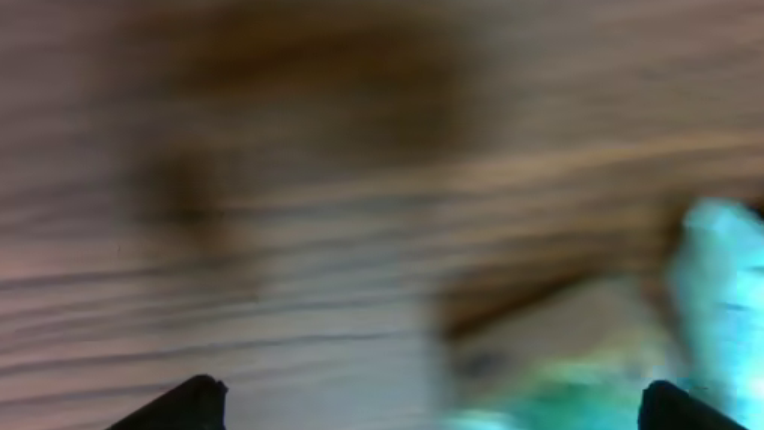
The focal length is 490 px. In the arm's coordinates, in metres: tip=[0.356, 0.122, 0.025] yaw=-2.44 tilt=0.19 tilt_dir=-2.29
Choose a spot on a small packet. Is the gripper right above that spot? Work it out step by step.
Small packet: pixel (557, 369)
Spot straight below the gripper: (420, 315)
Error right in the image ≈ 0.031 m
Error up in the image ≈ -0.009 m
Image right, in the arm's axes = (cos(yaw), sin(yaw)) = (cos(-2.44), sin(-2.44)) = (-0.764, -0.645)
Image up, in the arm's axes = (-sin(yaw), cos(yaw)) = (0.645, -0.764)
Move = error right * image right + error up * image up = 0.031 * (-0.764, -0.645) + (-0.009) * (0.645, -0.764) = (-0.029, -0.013) m
Target = tip + move = (0.356, 0.122) + (-0.029, -0.013) = (0.327, 0.109) m
Length of the move = sqrt((-0.029)^2 + (-0.013)^2) = 0.032 m
Lined up (within 0.02 m)? 0.032 >= 0.02, so no
